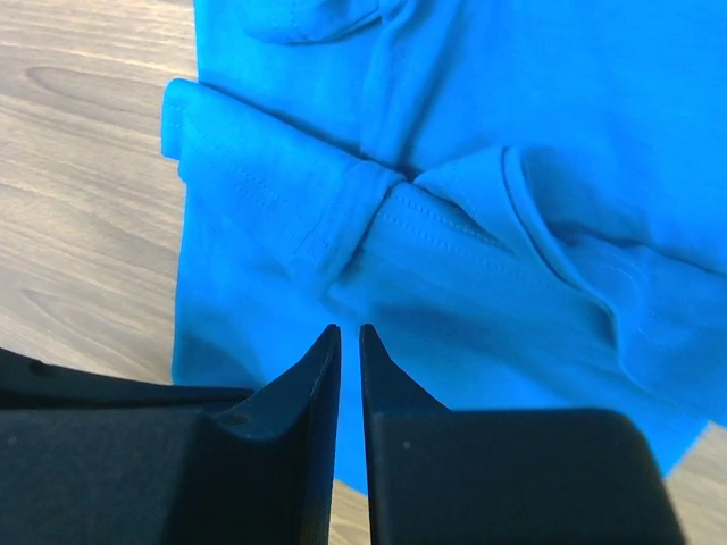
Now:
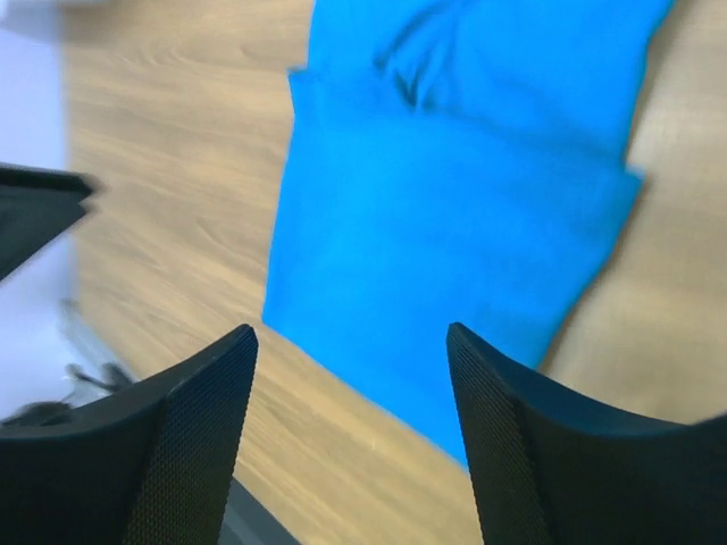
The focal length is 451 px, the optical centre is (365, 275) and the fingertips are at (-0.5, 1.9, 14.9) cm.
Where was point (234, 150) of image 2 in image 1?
[49, 210]
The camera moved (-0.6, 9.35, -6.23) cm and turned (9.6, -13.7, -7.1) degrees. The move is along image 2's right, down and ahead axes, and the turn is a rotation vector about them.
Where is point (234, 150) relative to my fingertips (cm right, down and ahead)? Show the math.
Same point in image 1: (49, 210)
Lens distortion: small
Corrected for the turn = (49, 210) rotated by (-9.6, 13.7, 7.1) degrees = (196, 262)
Shift in y = 262 − 150 = 112 px
Pixels from centre = 262 − 275 = -13 px
Depth = (focal length × move down − pixels from centre × move ahead) ÷ shift = (451 × 9.35 − (-13) × (-6.23)) ÷ 112 = (4216.85 − 80.99) ÷ 112 = 4135.86 ÷ 112 = 36.9 cm
Right of the camera ≈ -10.8 cm
Down from the camera ≈ -10.4 cm
From the fingertips = (right, down, depth) − fingertips = (-10.8, -10.4, 36.9) − (-0.5, 1.9, 14.9) = (-10.3, -12.3, 22.0) cm
Is that point where the fingertips would close? no
